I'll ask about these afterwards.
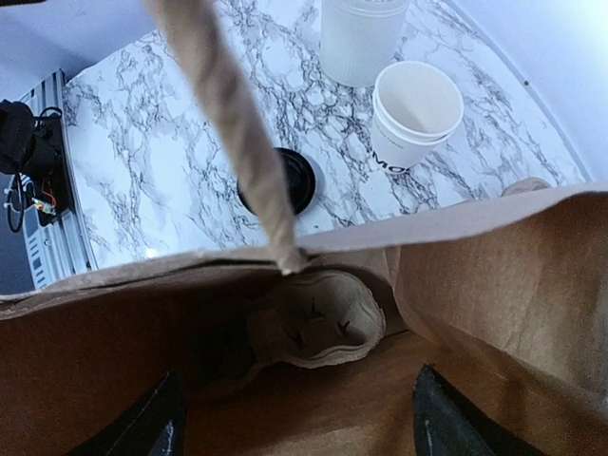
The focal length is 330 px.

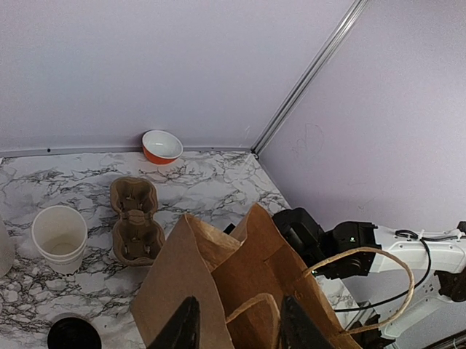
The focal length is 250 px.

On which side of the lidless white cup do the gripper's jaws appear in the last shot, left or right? Right
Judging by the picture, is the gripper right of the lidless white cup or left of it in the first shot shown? Left
